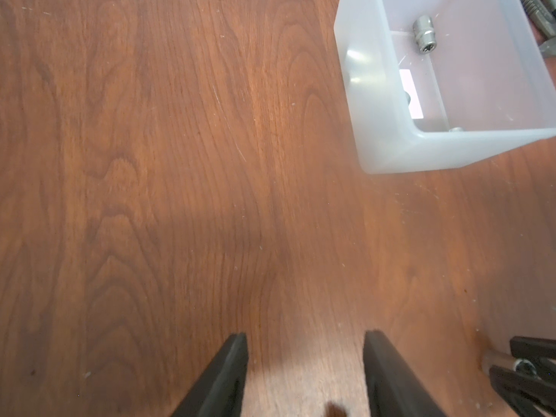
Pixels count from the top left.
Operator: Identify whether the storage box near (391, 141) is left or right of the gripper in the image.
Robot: Right
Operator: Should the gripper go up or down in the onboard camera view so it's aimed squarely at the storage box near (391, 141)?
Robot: Up
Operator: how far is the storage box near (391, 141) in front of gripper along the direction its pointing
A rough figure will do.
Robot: 3 inches
